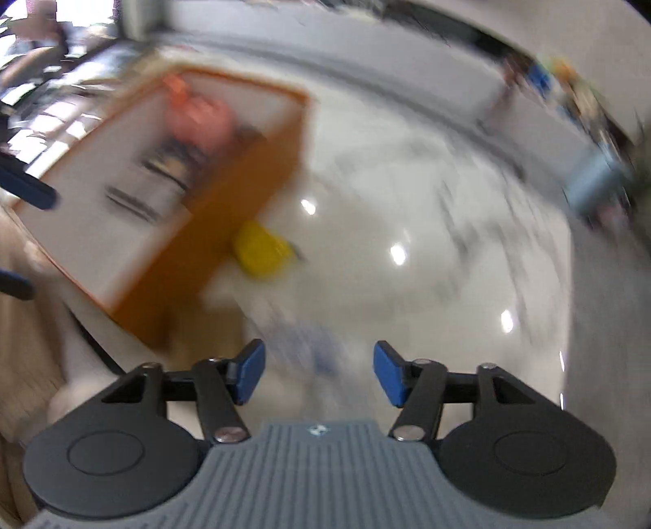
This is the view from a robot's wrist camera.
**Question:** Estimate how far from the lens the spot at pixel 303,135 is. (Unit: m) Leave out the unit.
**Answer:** 0.324

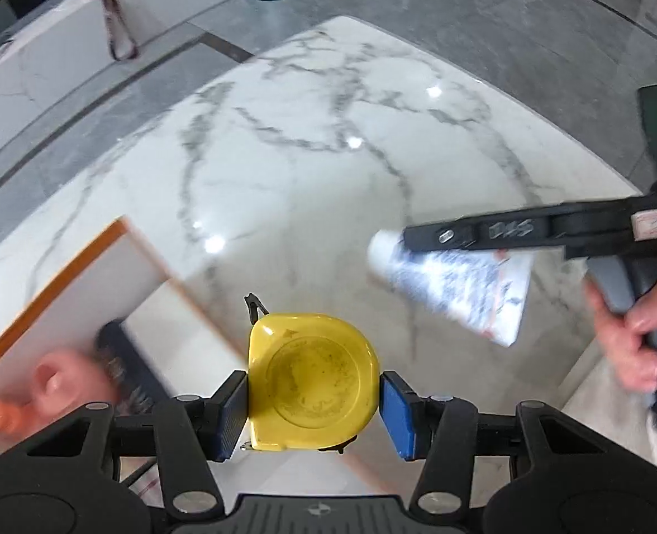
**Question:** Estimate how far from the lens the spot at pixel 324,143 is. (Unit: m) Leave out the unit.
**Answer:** 0.394

